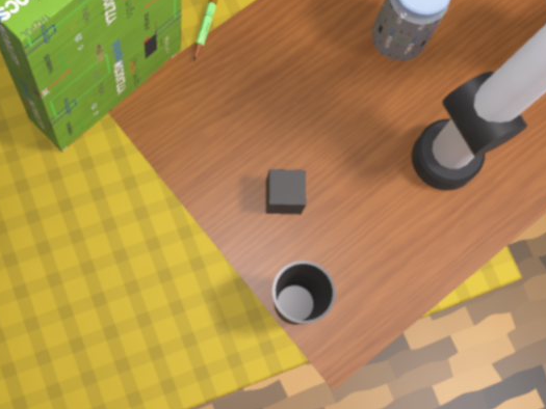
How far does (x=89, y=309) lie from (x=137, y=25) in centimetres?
31.1

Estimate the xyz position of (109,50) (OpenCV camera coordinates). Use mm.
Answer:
(-165, -156, 913)

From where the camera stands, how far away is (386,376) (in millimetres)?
1608

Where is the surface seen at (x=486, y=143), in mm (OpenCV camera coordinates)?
(210, -60, 906)

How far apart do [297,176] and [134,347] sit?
258mm

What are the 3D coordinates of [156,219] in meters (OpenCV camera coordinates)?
(-0.131, 0.017, 1.018)

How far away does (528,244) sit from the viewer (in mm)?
1702

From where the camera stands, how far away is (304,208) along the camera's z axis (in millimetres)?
1010

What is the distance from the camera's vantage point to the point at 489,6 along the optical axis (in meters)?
1.135

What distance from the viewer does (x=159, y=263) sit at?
3.298 ft

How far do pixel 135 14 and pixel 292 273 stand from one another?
314 mm

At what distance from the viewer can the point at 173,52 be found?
1061 millimetres

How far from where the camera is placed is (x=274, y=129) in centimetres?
106.2

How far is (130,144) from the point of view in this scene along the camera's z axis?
3.410 ft

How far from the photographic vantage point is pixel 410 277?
103.0 centimetres
